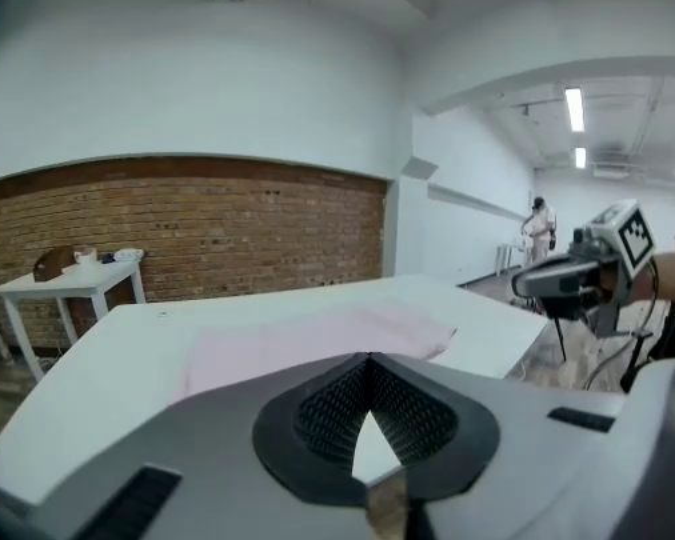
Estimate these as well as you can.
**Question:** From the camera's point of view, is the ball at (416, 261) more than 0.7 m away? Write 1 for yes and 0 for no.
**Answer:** not in view

**Question:** When you look at this photo, can you tell me which of the two, the spot at pixel (184, 223) or the spot at pixel (399, 111), is positioned farther away from the camera that took it?
**Answer:** the spot at pixel (399, 111)

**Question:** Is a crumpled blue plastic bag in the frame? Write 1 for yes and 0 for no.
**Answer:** 0

**Question:** brick wall visible? Write 1 for yes and 0 for no.
**Answer:** 1

